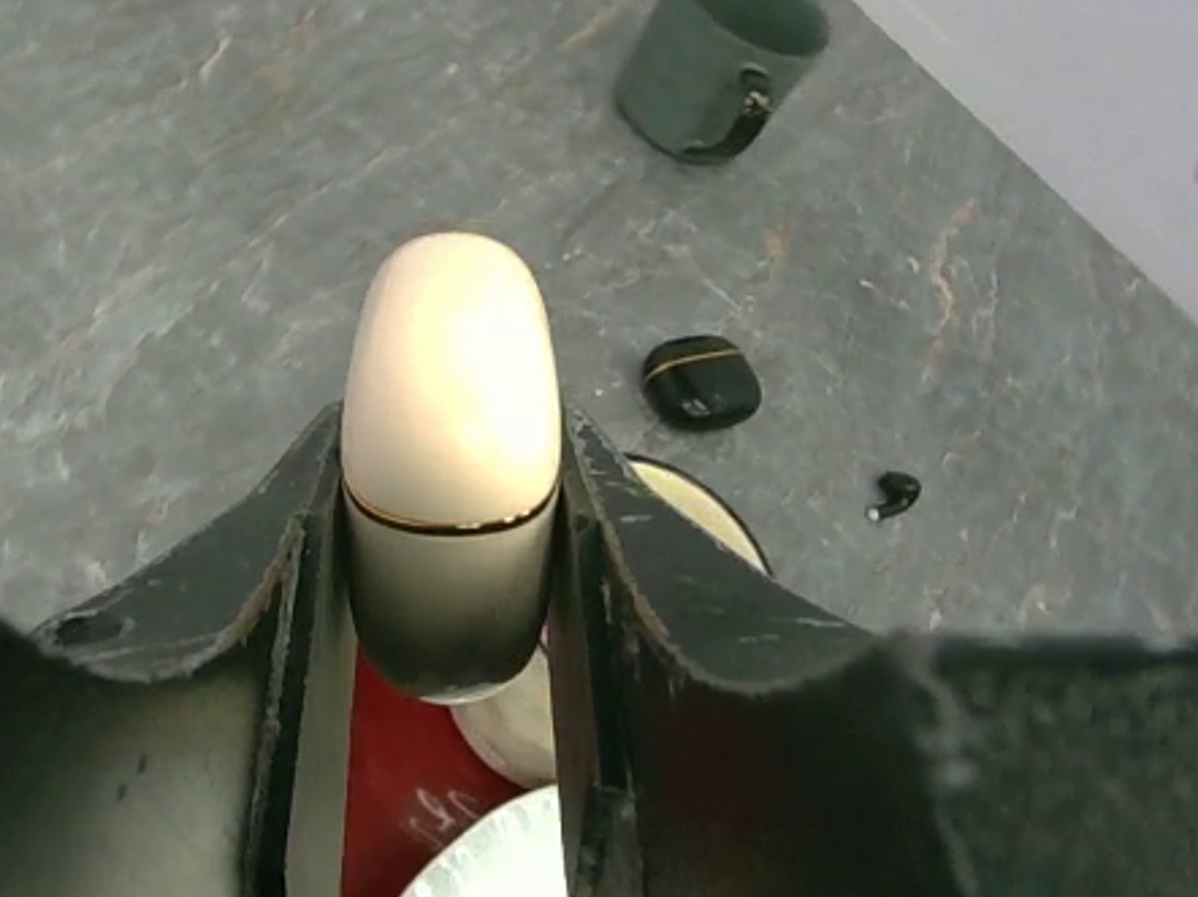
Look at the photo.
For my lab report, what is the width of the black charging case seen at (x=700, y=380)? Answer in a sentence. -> Edge to edge, the black charging case seen at (x=700, y=380) spans 5.3 cm.
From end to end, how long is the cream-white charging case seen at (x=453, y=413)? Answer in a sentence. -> The maximum extent of the cream-white charging case seen at (x=453, y=413) is roughly 5.2 cm.
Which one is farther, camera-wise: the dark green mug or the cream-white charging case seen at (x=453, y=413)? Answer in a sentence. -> Given the dark green mug and the cream-white charging case seen at (x=453, y=413), the farther one from the lens is the dark green mug.
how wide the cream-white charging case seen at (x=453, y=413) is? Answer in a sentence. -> Side to side, the width of the cream-white charging case seen at (x=453, y=413) is about 2.2 cm.
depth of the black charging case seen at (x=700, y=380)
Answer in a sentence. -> The black charging case seen at (x=700, y=380) sits 47.3 cm from the camera.
